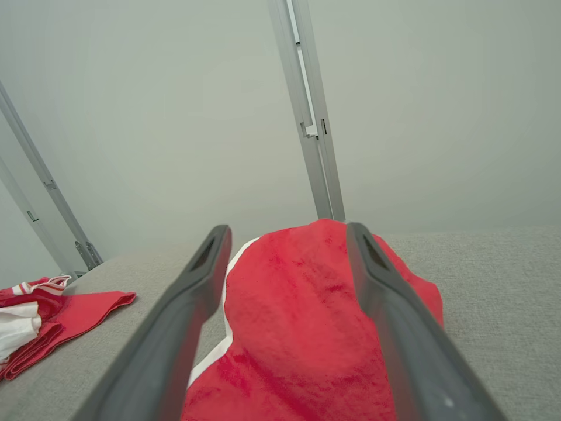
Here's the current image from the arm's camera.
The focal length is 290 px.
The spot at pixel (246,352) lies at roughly 244 millimetres from the camera.
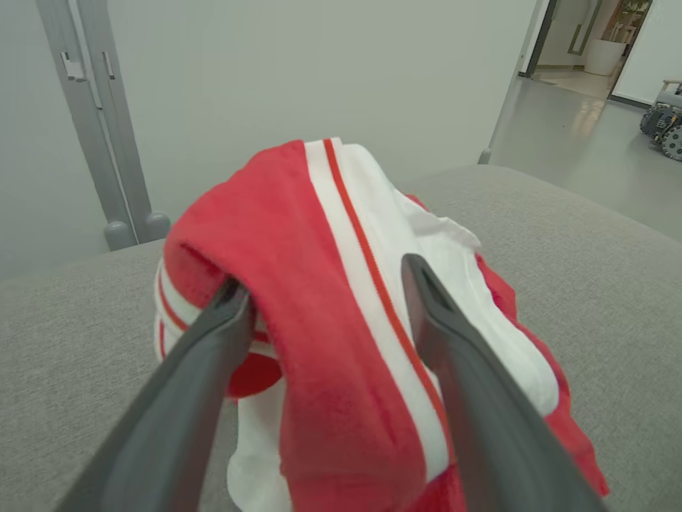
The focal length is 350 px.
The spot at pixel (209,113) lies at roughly 571 millimetres from the camera.
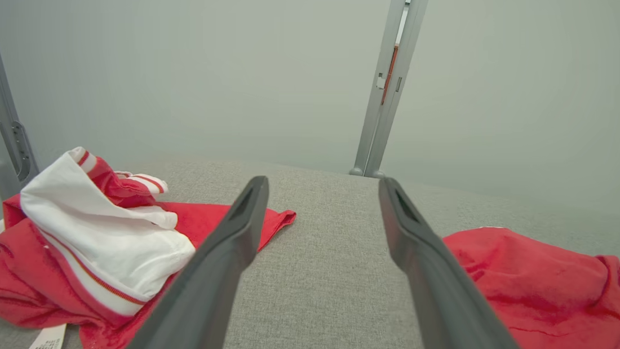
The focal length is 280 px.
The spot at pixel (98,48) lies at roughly 671 millimetres from the camera.
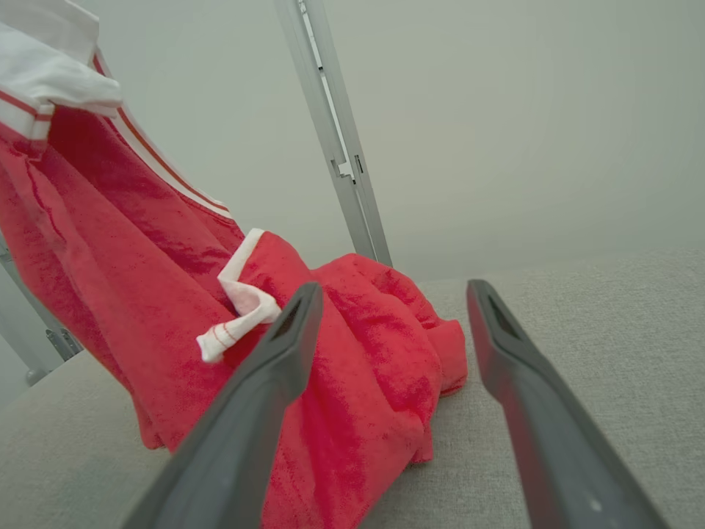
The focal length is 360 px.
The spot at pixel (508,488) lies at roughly 201 millimetres from the camera.
